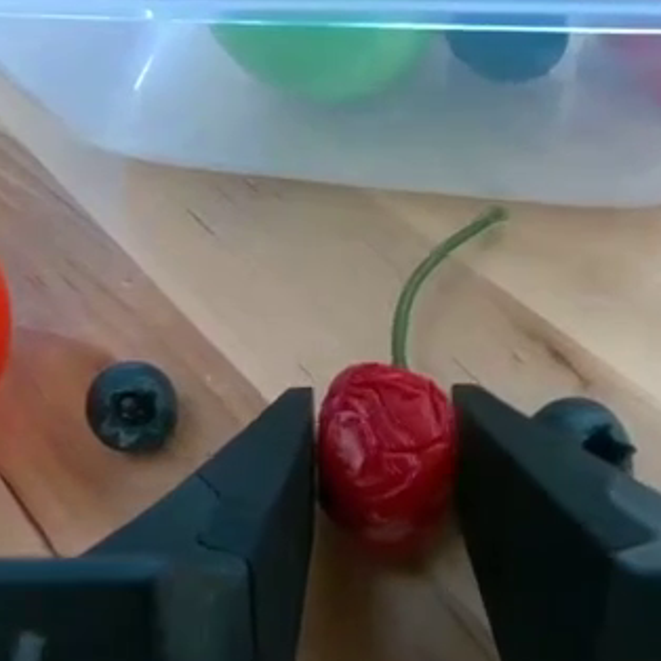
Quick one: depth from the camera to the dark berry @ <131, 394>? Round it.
0.11 metres
